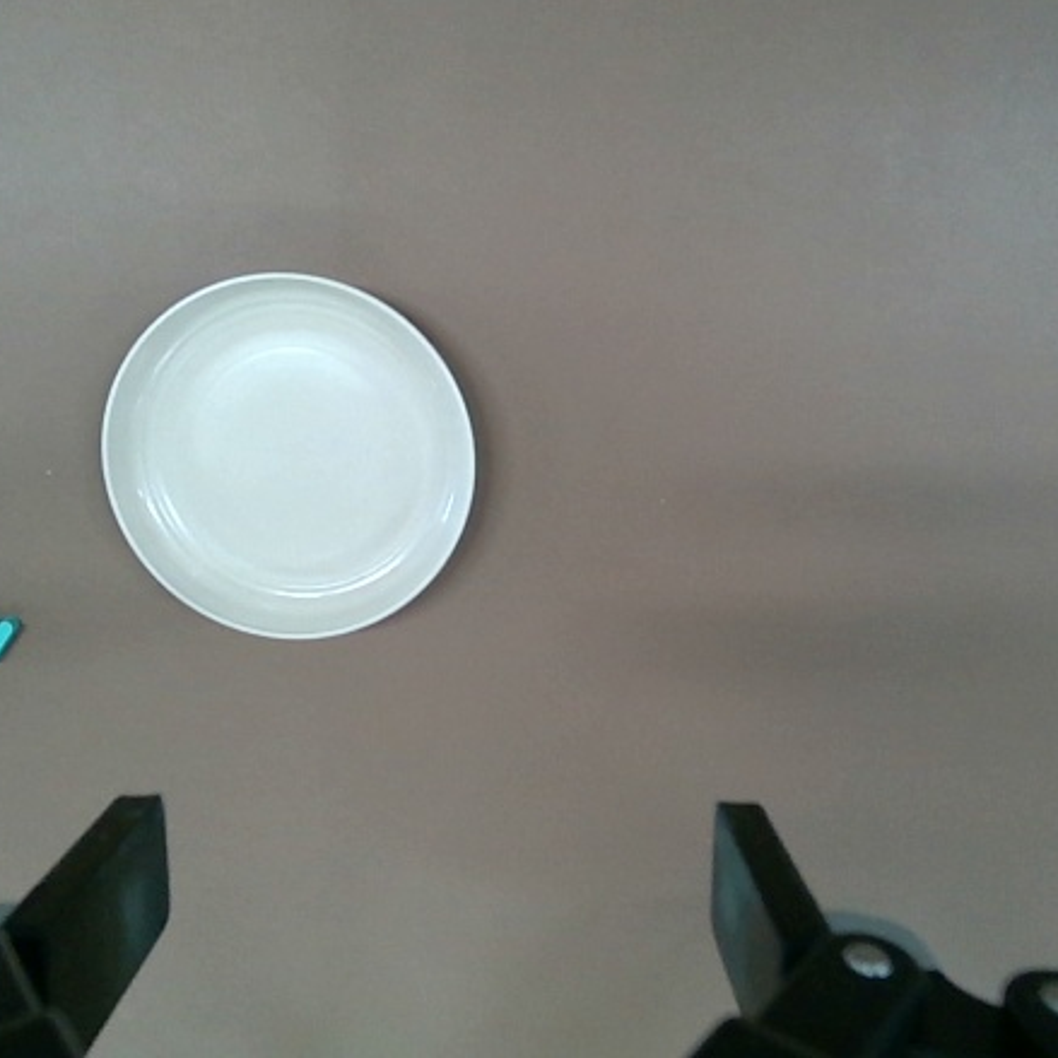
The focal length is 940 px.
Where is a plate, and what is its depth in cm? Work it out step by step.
Location: (287, 430)
Endpoints: (102, 455), (473, 455)
Apparent size = 473 - 102 = 371 px
Actual size ≈ 19.8 cm
Depth = focal length * actual size / apparent size = 940 * 19.8 / 371 = 50.2 cm
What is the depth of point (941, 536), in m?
0.523
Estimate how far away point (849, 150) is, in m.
0.480
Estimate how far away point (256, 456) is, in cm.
51.5
